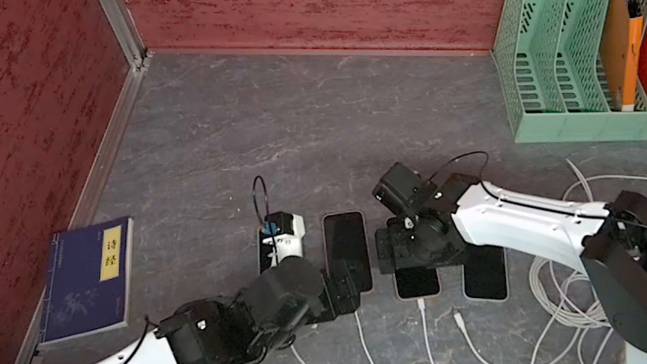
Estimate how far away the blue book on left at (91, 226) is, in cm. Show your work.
Real size ≈ 13.6 cm
Edges: (51, 233), (131, 218)
Apparent size = sqrt((131 - 51)^2 + (233 - 218)^2) = 81 px
Focal length ≈ 550 px
Distance = focal length * real size / apparent size = 550 * 13.6 / 81 = 92.3 cm
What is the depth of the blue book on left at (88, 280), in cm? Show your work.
Real size ≈ 13.8 cm
Edges: (47, 279), (129, 281)
Apparent size = sqrt((129 - 47)^2 + (281 - 279)^2) = 82 px
Distance = focal length * real size / apparent size = 550 * 13.8 / 82 = 92.6 cm
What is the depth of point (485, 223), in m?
0.62
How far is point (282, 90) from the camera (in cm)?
118.0
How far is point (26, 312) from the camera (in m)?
0.89
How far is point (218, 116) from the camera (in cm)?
112.5
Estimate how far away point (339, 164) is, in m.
1.05
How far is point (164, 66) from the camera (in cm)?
120.6
